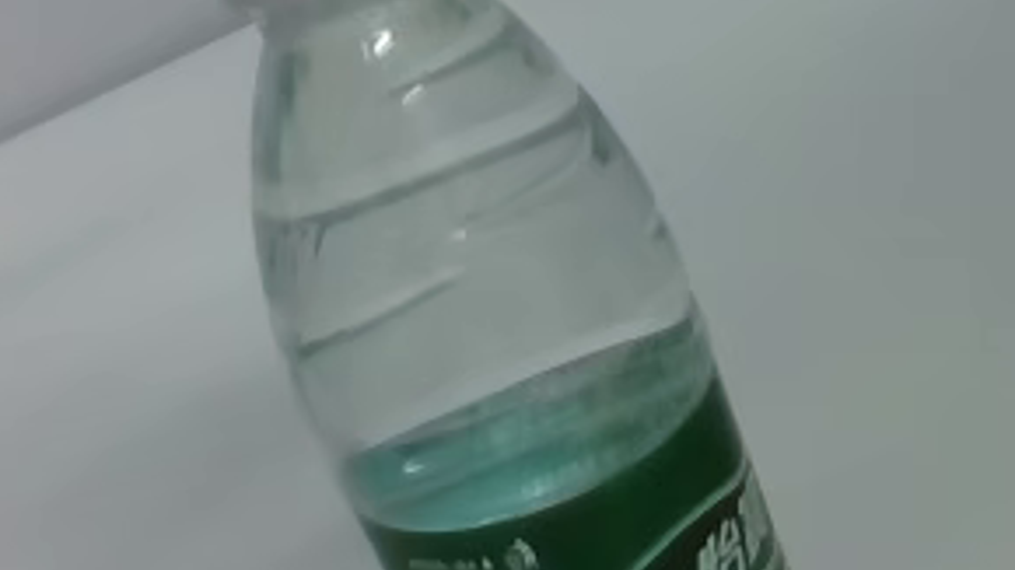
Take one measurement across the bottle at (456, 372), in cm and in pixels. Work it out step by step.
True span ≈ 5.8 cm
Endpoints: (317, 426), (686, 285)
Apparent span = √((686 − 317)² + (426 − 285)²) = 395 px
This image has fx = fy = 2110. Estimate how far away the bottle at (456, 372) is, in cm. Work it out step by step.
Distance from the camera = focal length × true span / apparent span = 2110 × 5.8 / 395 = 31.0 cm
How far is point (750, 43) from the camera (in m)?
0.69
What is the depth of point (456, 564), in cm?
30.7
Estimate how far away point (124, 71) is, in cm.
88.0
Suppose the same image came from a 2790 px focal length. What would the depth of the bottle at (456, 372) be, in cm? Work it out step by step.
Distance from the camera = focal length × true span / apparent span = 2790 × 5.8 / 395 = 41.0 cm
